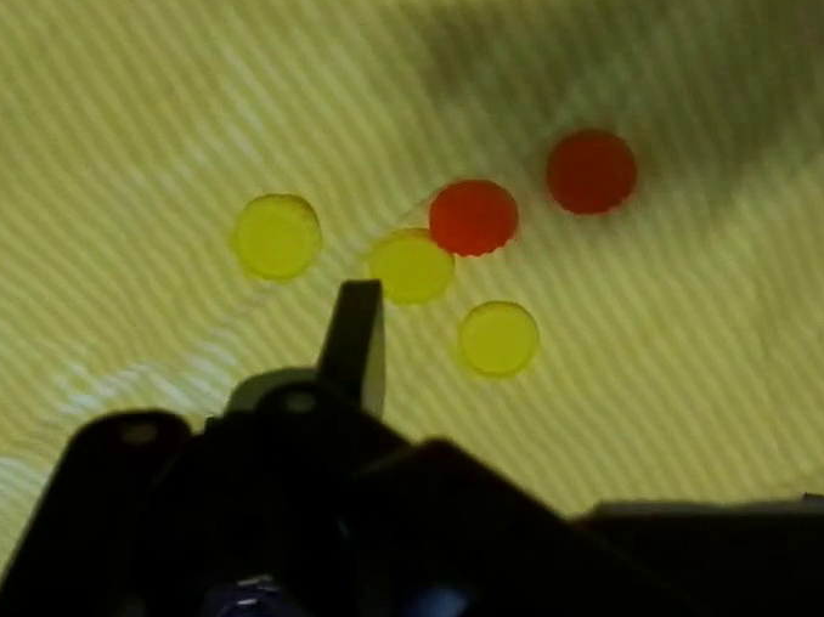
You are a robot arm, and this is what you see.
<question>The yellow chip seen at 276,241: how wide? Give it in millimeters. Leave out the unit.</question>
<answer>33</answer>
